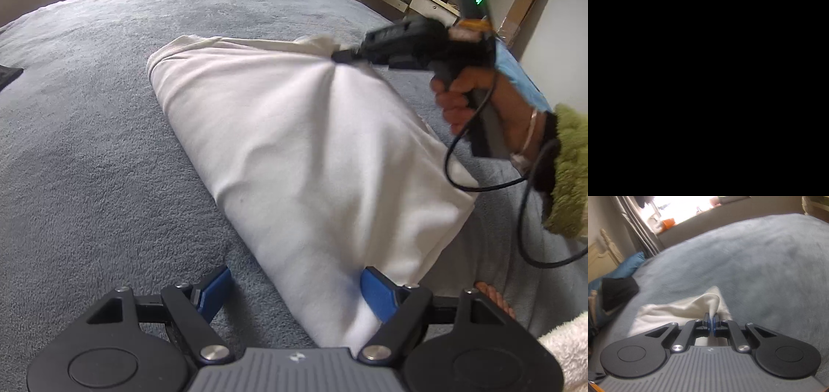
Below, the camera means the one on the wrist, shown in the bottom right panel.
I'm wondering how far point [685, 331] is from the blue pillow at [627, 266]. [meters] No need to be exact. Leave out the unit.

1.15

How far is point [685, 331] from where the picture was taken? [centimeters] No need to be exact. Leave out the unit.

8

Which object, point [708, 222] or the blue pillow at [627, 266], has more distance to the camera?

point [708, 222]

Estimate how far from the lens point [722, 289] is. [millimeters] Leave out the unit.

211

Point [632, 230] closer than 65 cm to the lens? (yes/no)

No.

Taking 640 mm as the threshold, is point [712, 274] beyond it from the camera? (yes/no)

No.

